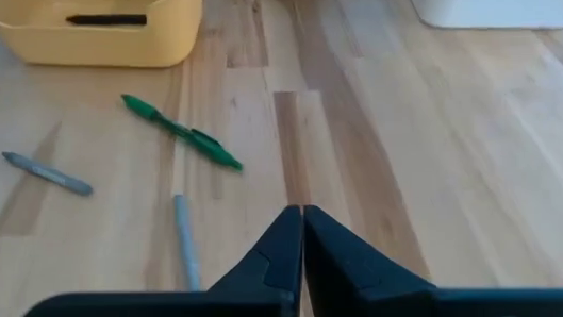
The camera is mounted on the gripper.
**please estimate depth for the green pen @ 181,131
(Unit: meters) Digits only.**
0.289

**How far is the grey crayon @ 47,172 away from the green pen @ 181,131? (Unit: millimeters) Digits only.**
107

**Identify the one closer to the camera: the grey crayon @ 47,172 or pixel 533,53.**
grey crayon @ 47,172

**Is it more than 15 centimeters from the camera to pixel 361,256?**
No

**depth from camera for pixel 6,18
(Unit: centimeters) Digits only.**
33.0

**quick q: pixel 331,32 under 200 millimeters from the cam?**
No

